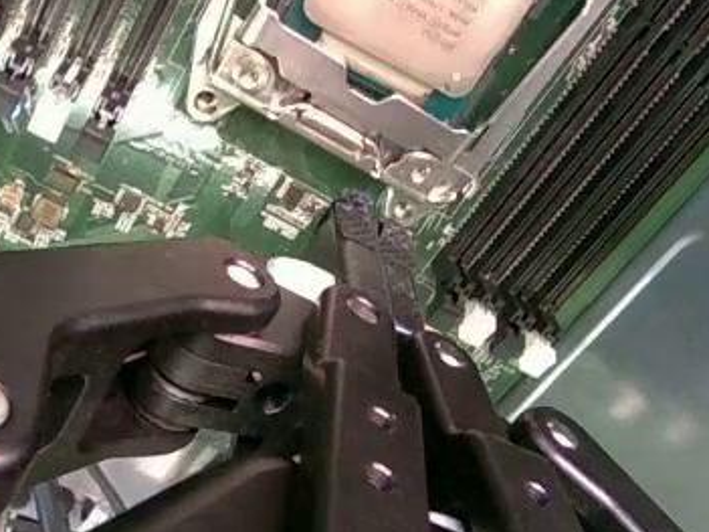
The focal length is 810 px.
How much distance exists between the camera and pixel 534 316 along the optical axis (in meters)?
0.214

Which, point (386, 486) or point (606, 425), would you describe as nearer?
point (386, 486)

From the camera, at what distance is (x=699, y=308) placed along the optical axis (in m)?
0.198

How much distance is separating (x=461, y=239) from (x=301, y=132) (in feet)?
0.167

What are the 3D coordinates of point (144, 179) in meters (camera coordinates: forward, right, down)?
(0.195, -0.052, -0.021)

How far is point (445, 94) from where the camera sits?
0.613 feet

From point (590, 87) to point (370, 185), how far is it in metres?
0.056

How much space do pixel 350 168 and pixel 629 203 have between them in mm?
71

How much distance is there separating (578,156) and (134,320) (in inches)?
5.44

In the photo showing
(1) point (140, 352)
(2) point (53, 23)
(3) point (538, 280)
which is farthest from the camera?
(3) point (538, 280)

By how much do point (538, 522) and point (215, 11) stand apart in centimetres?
13.0

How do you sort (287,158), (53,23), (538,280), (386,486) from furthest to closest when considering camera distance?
1. (538,280)
2. (287,158)
3. (53,23)
4. (386,486)

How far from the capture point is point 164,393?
106mm

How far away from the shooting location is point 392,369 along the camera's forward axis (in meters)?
0.108

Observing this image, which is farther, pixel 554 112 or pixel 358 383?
pixel 554 112

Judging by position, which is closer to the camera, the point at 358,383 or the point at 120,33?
the point at 358,383

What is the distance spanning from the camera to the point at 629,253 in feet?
0.715

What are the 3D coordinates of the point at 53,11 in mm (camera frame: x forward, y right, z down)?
(169, -64, -54)

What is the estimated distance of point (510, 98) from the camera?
187 millimetres

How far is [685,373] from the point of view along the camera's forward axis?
0.192 meters

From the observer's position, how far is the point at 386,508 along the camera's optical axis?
3.05 inches

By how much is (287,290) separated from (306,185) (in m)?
0.075

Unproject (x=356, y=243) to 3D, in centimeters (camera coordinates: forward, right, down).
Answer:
(15.1, 0.0, -0.4)
